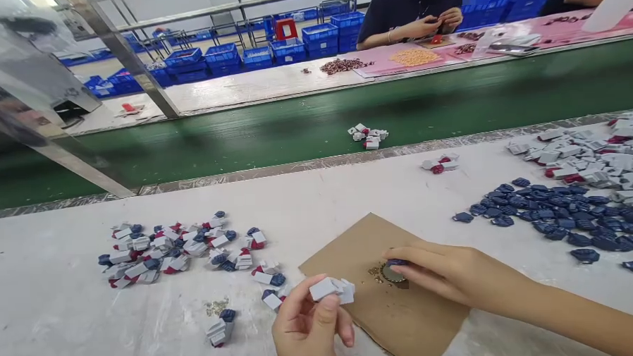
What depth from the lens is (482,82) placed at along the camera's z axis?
2.877ft

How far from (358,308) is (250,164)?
39.3 cm

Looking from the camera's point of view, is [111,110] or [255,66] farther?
[255,66]

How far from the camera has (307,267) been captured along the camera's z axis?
0.291 meters

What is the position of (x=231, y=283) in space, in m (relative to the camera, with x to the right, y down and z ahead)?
(-0.117, 0.192, 0.279)

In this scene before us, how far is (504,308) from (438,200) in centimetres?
21.6

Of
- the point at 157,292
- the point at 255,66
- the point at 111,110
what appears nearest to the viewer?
the point at 157,292

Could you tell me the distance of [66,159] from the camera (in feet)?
1.059

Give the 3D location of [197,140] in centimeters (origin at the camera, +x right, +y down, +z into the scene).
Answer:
(-39.2, -16.3, 71.1)

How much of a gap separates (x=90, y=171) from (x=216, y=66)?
364.1cm

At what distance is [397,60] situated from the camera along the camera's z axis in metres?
0.892

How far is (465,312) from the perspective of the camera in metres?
0.245

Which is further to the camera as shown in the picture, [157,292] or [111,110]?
[111,110]

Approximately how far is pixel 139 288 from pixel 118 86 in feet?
15.606

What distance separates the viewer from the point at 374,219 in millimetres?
349

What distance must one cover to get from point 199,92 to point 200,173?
61.3 centimetres

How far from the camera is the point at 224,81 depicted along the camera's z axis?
97.5 cm

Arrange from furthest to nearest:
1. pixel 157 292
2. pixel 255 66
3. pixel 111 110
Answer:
1. pixel 255 66
2. pixel 111 110
3. pixel 157 292

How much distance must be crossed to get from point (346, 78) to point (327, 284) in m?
0.859

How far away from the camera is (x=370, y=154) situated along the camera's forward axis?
0.471 metres

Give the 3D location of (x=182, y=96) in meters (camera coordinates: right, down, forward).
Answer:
(-0.522, -0.418, 0.857)

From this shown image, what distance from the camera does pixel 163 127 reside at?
0.736 metres
